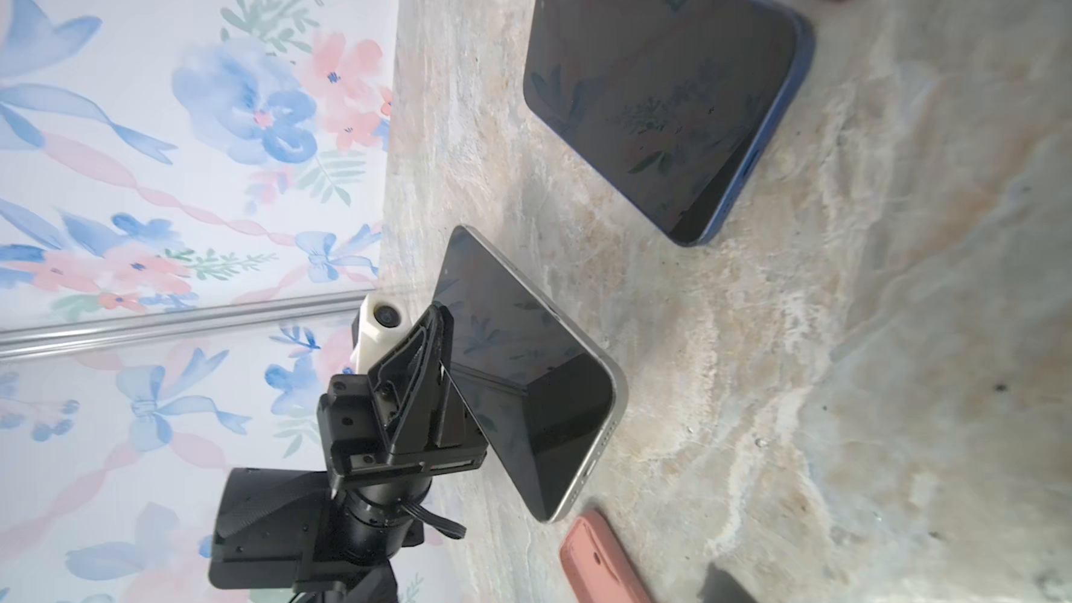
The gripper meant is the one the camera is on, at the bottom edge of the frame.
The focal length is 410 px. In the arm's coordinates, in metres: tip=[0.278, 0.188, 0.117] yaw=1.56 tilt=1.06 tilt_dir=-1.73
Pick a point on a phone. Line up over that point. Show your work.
Phone: at (661, 82)
Going straight down, the gripper lands at: (796, 463)
Offset right in the image ≈ -0.069 m
Offset up in the image ≈ 0.121 m
Image right, in the arm's axes = (cos(yaw), sin(yaw)) = (cos(1.56), sin(1.56)) = (0.011, 1.000)
Image up, in the arm's axes = (-sin(yaw), cos(yaw)) = (-1.000, 0.011)
Move = offset right × image right + offset up × image up = -0.069 × (0.011, 1.000) + 0.121 × (-1.000, 0.011) = (-0.122, -0.068) m
Goal = tip + move = (0.278, 0.188) + (-0.122, -0.068) = (0.156, 0.120) m
Distance to move = √((-0.122)² + (-0.068)²) = 0.140 m
Already lined up (within 0.02 m)? 0.140 ≥ 0.02, so no
